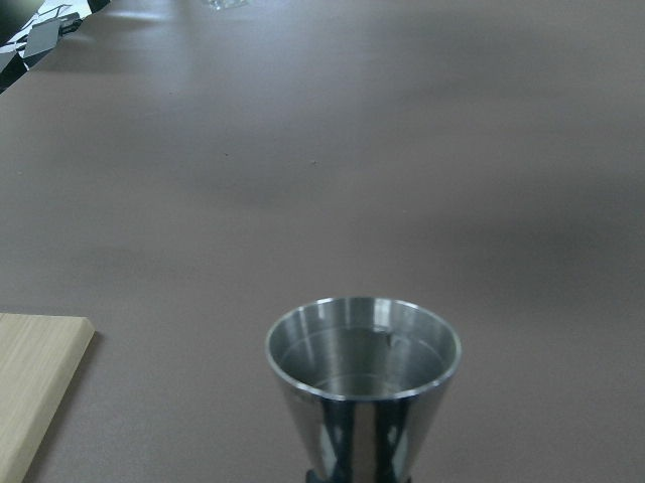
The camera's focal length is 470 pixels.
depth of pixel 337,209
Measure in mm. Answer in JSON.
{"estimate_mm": 422}
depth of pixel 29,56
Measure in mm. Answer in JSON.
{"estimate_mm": 842}
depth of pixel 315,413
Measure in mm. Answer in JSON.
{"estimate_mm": 110}
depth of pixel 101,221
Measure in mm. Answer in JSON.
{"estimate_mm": 428}
